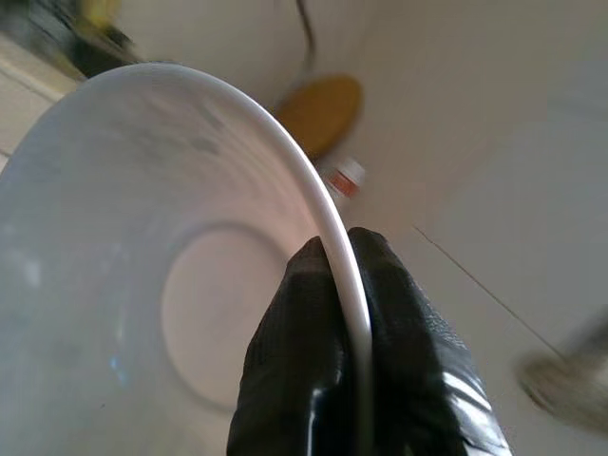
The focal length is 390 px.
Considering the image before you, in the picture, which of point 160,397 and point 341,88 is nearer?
point 160,397

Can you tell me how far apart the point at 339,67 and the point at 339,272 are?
91.5cm

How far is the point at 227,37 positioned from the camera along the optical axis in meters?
0.891

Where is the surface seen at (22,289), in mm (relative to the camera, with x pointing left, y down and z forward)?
(96, 23, 131)

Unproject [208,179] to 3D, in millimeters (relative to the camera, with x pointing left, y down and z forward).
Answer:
(31, -14, 123)

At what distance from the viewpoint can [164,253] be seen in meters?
0.142

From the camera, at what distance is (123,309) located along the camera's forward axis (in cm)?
14.2

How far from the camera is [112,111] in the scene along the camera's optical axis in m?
0.102

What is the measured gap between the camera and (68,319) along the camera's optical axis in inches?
5.39

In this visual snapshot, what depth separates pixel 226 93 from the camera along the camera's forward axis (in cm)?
7.7

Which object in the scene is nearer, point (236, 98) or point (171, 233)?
point (236, 98)

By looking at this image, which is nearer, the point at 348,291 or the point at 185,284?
the point at 348,291

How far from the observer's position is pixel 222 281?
137 millimetres

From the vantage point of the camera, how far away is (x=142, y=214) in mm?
135

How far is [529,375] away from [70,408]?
1.185 ft

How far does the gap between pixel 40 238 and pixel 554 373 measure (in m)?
0.377

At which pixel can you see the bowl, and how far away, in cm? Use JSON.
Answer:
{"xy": [133, 285], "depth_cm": 14.2}

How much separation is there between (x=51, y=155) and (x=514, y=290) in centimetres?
42.1
